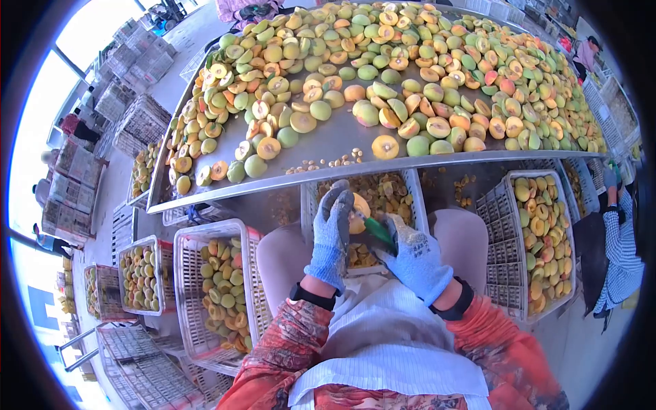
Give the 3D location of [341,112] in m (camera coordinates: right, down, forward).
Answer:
(0.031, -0.274, 0.545)

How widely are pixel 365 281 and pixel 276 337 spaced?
400 mm

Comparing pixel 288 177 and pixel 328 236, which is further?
pixel 288 177

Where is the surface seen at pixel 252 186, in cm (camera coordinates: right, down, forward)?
(-18.4, -5.6, 46.8)

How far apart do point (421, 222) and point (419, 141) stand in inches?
9.18

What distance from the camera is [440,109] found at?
450mm

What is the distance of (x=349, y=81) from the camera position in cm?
59.3

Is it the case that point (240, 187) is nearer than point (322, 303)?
No

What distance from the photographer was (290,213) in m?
0.907

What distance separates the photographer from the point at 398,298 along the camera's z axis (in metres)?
0.441

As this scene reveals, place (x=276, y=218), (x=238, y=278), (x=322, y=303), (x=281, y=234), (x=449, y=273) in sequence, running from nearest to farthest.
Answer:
1. (x=449, y=273)
2. (x=322, y=303)
3. (x=281, y=234)
4. (x=238, y=278)
5. (x=276, y=218)

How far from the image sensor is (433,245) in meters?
0.274

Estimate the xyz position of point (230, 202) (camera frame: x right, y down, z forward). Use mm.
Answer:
(-499, -41, 961)

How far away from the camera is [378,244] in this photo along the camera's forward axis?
29.8cm

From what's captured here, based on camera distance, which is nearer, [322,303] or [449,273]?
[449,273]

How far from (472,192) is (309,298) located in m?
0.888

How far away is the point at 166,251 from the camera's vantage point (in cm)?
71.5

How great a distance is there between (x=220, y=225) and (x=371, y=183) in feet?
1.782

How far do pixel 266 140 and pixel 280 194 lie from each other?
1.429ft

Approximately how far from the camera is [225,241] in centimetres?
74.6

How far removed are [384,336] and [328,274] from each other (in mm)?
156

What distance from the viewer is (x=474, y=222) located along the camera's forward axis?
1.303 feet

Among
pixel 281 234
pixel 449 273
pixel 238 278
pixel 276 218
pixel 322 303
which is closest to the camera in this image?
pixel 449 273
